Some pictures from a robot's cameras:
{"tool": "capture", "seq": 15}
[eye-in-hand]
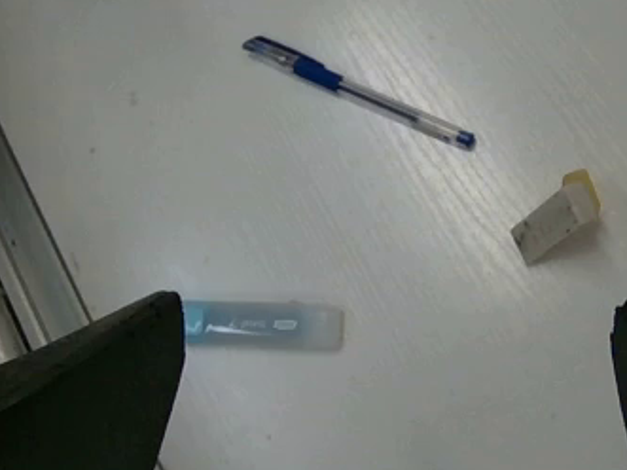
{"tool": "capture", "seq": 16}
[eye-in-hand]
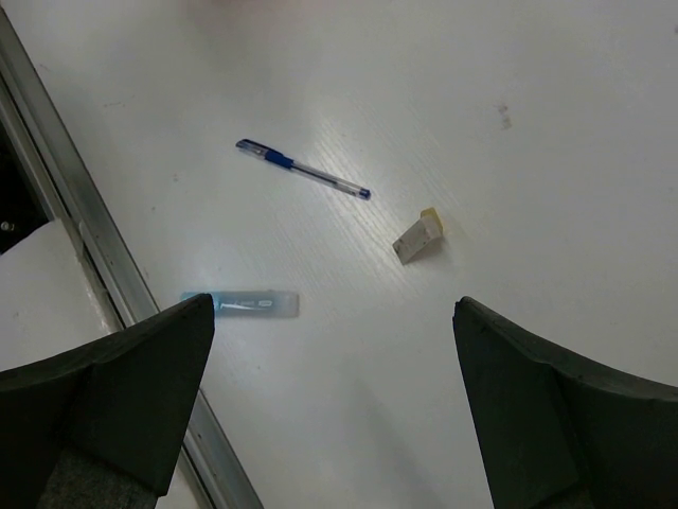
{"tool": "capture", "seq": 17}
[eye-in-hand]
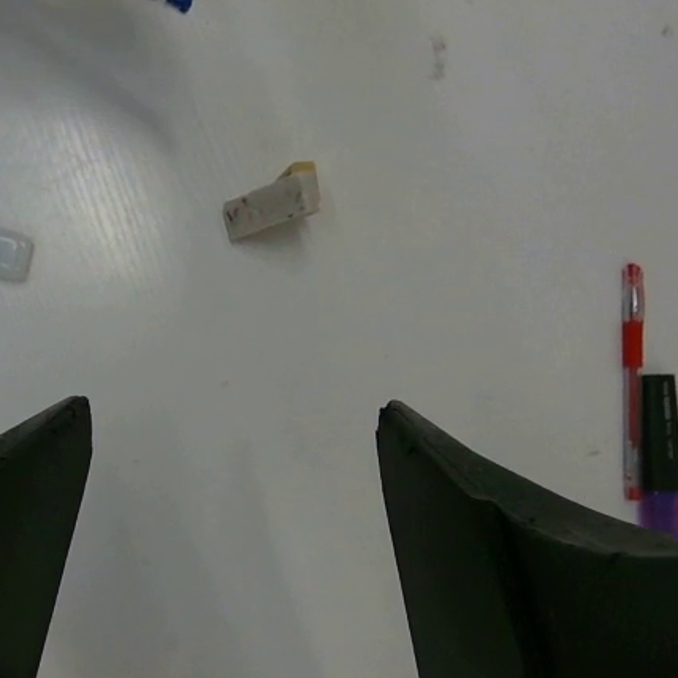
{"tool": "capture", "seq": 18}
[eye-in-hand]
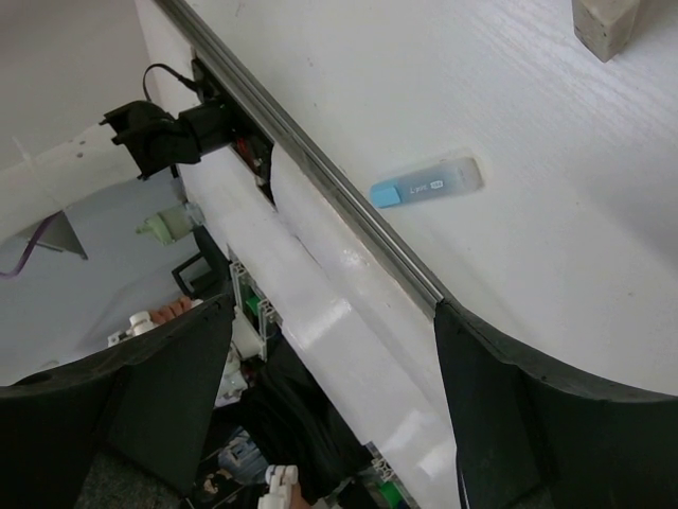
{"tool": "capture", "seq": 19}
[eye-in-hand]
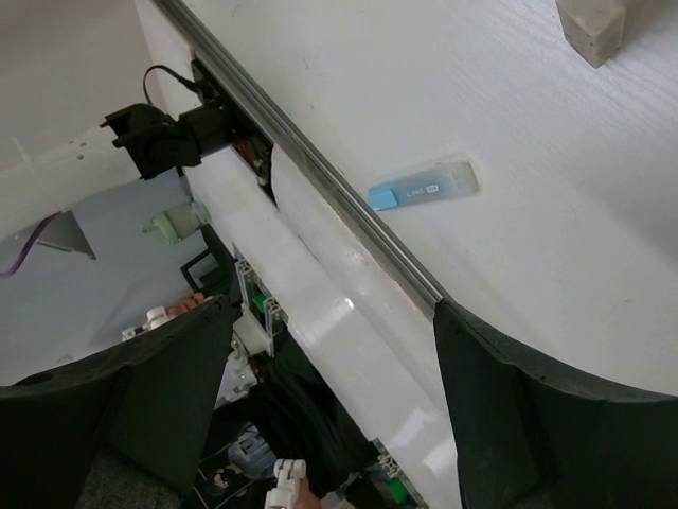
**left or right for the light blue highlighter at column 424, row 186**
Right.

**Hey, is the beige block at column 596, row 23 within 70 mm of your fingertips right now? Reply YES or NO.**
NO

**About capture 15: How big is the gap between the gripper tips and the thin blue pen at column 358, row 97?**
It's 292 mm.

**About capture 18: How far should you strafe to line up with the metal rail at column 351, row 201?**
That's 7 mm to the right.

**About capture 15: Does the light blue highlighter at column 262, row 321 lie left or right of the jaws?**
Left, that's it.

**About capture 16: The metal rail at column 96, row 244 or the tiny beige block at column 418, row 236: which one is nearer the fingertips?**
Closest is the tiny beige block.

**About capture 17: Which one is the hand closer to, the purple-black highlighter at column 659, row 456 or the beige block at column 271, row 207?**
Closest is the beige block.

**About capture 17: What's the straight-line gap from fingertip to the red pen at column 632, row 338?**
The fingertips are 343 mm from the red pen at column 632, row 338.

